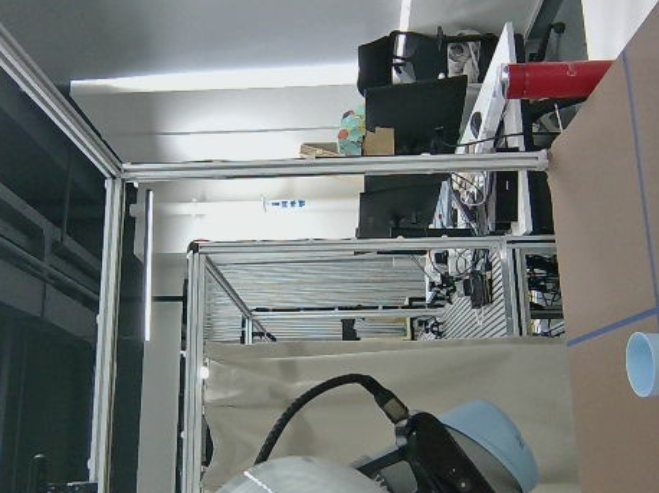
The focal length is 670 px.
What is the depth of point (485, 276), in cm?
212.7
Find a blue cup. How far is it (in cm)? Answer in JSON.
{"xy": [648, 354], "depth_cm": 76.2}
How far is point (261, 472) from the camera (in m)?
0.302
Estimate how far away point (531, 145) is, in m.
2.019
